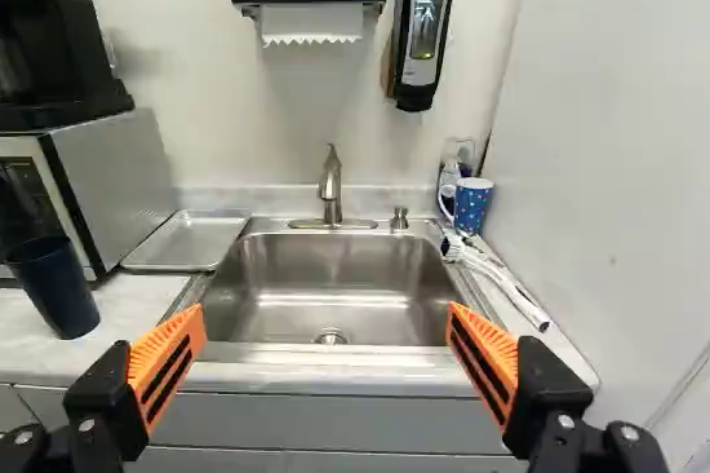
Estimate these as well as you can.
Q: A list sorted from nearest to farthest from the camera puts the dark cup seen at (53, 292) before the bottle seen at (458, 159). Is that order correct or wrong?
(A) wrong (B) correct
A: (B) correct
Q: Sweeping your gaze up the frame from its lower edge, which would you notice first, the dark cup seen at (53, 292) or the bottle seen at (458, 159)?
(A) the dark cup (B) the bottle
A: (A) the dark cup
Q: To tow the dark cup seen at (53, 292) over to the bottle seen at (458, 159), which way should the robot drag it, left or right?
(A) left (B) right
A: (B) right
